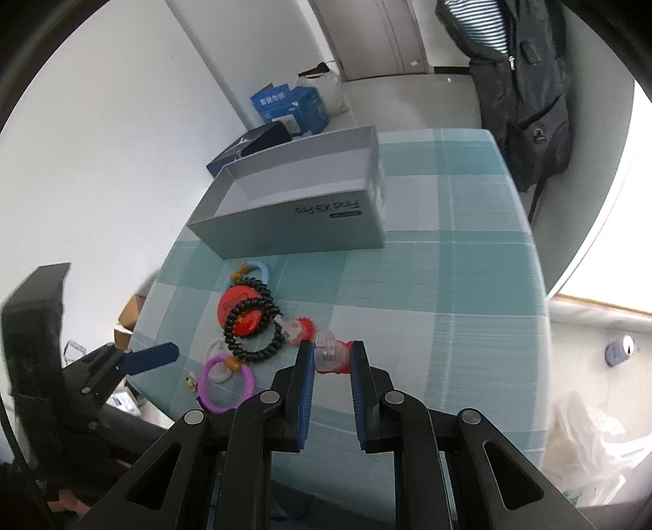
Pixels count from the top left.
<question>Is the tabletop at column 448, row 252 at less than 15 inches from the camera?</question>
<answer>yes</answer>
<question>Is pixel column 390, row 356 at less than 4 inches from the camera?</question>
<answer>no</answer>
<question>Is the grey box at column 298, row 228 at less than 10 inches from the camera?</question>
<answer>yes</answer>
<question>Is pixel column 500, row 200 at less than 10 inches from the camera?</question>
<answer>yes</answer>
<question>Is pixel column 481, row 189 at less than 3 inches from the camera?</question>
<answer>no</answer>
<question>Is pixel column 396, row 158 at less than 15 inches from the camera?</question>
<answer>yes</answer>
